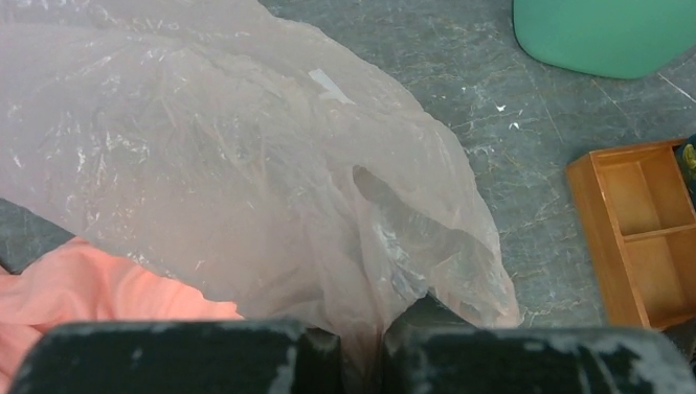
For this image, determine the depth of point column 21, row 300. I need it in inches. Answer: approx. 15.0 inches
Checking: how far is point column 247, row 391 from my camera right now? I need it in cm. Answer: approx. 3.1 centimeters
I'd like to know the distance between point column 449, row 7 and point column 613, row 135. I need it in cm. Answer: approx. 23.7 centimeters
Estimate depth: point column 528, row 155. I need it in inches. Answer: approx. 18.7 inches
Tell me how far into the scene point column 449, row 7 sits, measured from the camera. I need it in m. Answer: approx. 0.516 meters
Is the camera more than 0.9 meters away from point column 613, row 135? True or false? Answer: false
